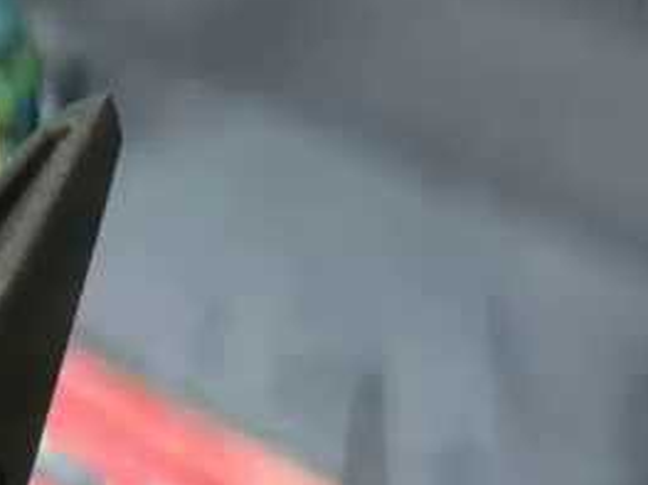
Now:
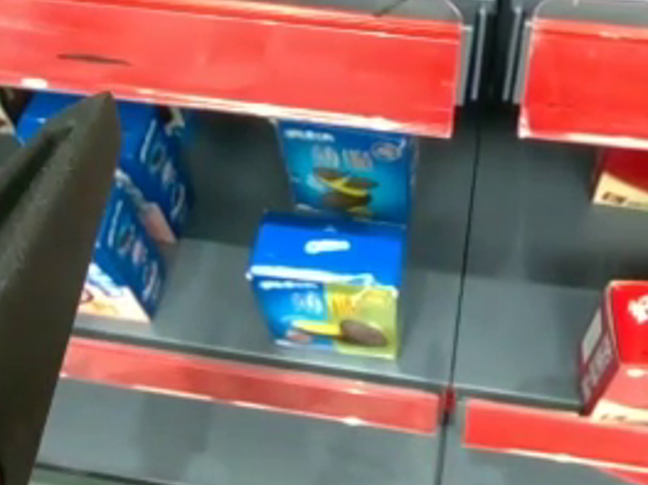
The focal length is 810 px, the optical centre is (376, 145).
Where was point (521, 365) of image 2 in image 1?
out of view
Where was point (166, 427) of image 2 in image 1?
out of view
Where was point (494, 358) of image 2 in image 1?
out of view
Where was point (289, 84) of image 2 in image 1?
out of view
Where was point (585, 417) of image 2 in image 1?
out of view
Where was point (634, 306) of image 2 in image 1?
out of view
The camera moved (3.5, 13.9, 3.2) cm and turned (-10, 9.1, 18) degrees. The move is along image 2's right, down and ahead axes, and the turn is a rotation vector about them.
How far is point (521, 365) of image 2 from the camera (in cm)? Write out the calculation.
Match in image 1: out of view, so can't triangulate
Depth: about 60.7 cm
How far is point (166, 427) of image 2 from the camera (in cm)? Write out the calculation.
Match in image 1: out of view, so can't triangulate
Depth: about 93.4 cm
